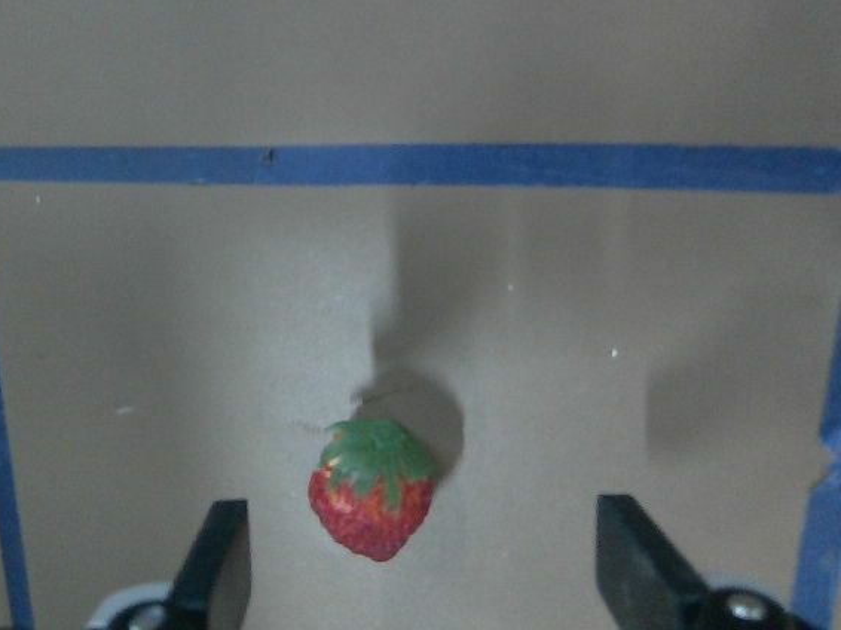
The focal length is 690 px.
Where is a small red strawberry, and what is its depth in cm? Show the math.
Location: (370, 485)
Edges: (349, 547), (396, 422)
Apparent size = sqrt((396 - 349)^2 + (547 - 422)^2) = 134 px
True size: about 3.3 cm
Depth = focal length * true size / apparent size = 690 * 3.3 / 134 = 17.0 cm
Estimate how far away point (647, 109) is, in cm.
15.1
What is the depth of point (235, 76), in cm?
17.5
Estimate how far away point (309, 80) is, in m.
0.170
